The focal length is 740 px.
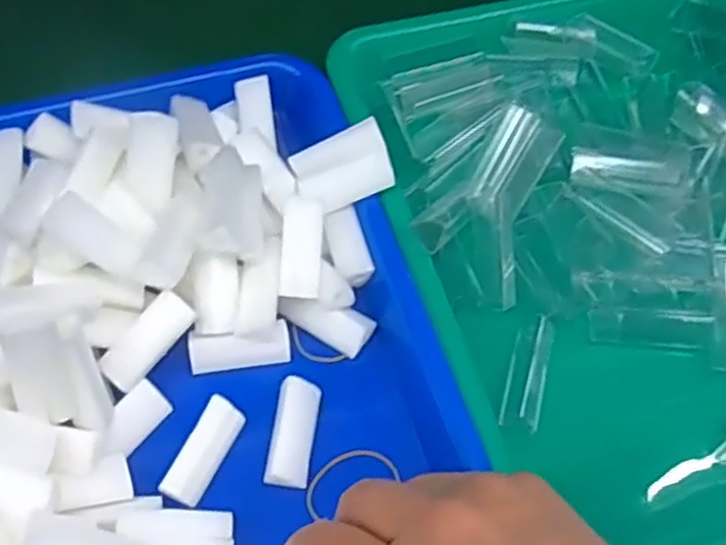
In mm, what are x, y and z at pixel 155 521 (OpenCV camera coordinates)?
(-82, 99, 284)

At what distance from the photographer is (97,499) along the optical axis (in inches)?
11.16

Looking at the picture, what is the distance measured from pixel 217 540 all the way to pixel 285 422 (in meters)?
0.058

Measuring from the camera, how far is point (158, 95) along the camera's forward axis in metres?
0.371

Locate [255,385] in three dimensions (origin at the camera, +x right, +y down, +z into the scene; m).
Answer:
(-0.050, 0.052, 0.339)

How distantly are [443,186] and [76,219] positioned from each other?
181mm

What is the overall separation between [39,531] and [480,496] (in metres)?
0.159

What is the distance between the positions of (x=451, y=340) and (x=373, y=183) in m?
0.085

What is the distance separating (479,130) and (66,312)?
227mm

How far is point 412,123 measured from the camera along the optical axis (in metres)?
0.411

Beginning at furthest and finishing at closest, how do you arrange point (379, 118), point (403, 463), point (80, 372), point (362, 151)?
1. point (379, 118)
2. point (362, 151)
3. point (403, 463)
4. point (80, 372)

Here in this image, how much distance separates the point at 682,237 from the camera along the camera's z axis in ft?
1.217

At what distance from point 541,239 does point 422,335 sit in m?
0.093

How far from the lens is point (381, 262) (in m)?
0.350

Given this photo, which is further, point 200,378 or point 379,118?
point 379,118

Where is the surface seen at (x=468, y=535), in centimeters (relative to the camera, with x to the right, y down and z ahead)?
(3.1, 7.8, 21.5)

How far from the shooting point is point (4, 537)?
253 millimetres

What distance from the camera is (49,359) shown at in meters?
0.278

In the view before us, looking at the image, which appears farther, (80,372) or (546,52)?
(546,52)

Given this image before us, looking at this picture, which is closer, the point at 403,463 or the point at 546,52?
the point at 403,463

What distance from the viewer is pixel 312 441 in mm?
326

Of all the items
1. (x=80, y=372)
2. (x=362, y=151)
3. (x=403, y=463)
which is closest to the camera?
(x=80, y=372)

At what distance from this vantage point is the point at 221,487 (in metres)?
0.312
